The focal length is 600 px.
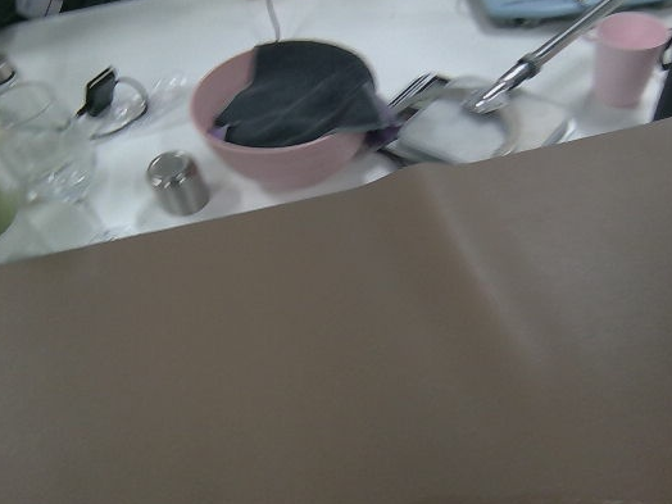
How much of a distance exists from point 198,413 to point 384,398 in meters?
0.119

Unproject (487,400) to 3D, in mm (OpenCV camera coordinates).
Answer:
(96, 94, 372)

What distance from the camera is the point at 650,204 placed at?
1.454ft

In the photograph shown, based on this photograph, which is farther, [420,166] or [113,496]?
[420,166]

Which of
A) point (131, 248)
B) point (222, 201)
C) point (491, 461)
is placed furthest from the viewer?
point (222, 201)

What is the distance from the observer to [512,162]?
1.543 ft

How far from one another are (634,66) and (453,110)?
19.2 cm

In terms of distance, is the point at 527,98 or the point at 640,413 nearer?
the point at 640,413

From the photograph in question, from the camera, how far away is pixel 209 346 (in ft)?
1.321

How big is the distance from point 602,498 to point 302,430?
18.0 cm

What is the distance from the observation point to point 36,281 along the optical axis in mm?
438

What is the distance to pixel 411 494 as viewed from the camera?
1.131ft

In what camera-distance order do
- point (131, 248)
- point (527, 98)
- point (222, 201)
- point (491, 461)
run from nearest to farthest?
1. point (491, 461)
2. point (131, 248)
3. point (222, 201)
4. point (527, 98)

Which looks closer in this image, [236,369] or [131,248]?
[236,369]

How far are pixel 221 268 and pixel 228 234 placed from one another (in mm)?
31

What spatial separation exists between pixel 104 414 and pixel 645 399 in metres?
0.342

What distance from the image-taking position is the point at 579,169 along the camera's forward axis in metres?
0.462

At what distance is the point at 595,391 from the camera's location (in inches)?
14.60

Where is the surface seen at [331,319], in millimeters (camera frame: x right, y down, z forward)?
(-3, 47, 408)

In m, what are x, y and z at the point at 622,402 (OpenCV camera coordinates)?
(0.178, 0.093, 0.367)

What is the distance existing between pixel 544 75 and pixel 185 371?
1.785ft

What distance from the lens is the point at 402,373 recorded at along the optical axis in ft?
1.261

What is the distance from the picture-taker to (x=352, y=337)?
0.400m
